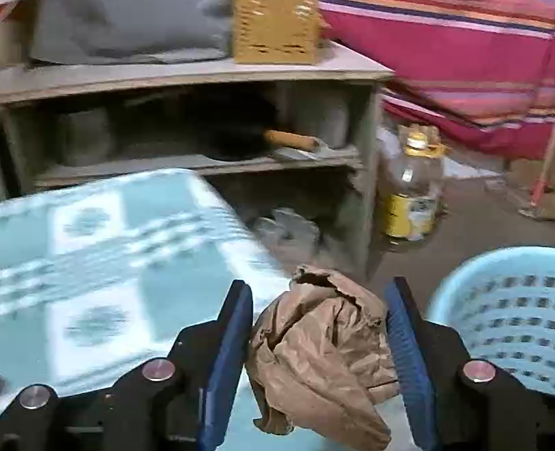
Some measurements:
> Which of point (104, 242) and point (138, 121) is at the greater distance from the camera?
Point (138, 121).
> What's the z-distance of point (422, 71) from the camera? A rough figure will do. Write numbers in words.
One hundred fourteen centimetres.
> Compute the norm of the vector from point (551, 78) to point (90, 20). A rough figure will do. Write numbers in words.
One hundred fifty-one centimetres.
> So how far away from us is point (163, 305) in this picture? A rough figure will do. Write numbers in words.
Thirty-two centimetres.
> i need the depth for point (90, 20)
A rough figure will do. Write numbers in words.
Seventy-five centimetres.
> Let me check the distance from point (422, 71) to point (163, 305). A rough figure will do. Write numbers in words.
One hundred ten centimetres.
